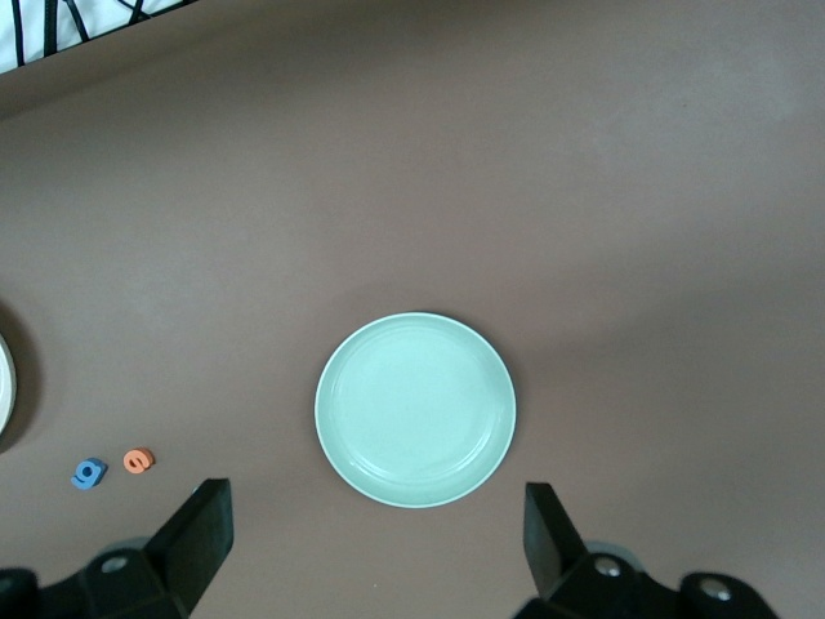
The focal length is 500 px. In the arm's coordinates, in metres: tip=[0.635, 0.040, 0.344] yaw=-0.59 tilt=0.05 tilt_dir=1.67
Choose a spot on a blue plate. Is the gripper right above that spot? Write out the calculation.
Blue plate: at (417, 396)
Where the gripper would land: (411, 343)
Error right in the image ≈ 0.005 m
Error up in the image ≈ -0.056 m
Image right, in the arm's axes = (cos(yaw), sin(yaw)) = (cos(-0.59), sin(-0.59)) = (0.831, -0.556)
Image up, in the arm's axes = (-sin(yaw), cos(yaw)) = (0.556, 0.831)
Move = error right × image right + error up × image up = 0.005 × (0.831, -0.556) + (-0.056) × (0.556, 0.831) = (-0.027, -0.049) m
New position = tip + move = (0.635, 0.040) + (-0.027, -0.049) = (0.608, -0.009) m
Distance to move = √((-0.027)² + (-0.049)²) = 0.056 m
Lined up (within 0.02 m)? 0.056 ≥ 0.02, so no
